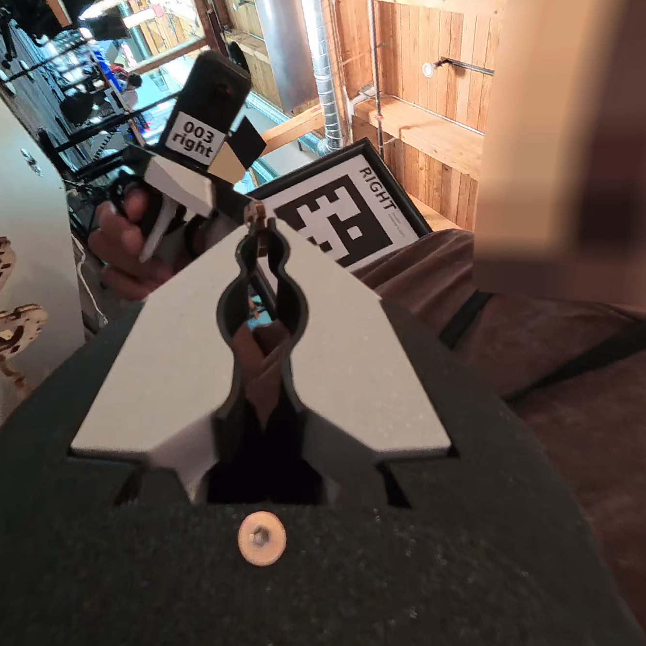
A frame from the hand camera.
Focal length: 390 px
**Question:** Is the spot at pixel 459,37 or the spot at pixel 479,414 the nearer one?
**Answer:** spot at pixel 479,414

**Question:** I'd like the distance from the camera to the spot at pixel 421,147. In centimeters, please. Digits only.
**Answer:** 377

**Question:** Which is further into the scene, the spot at pixel 149,404 or the spot at pixel 367,107?
**Answer:** spot at pixel 367,107

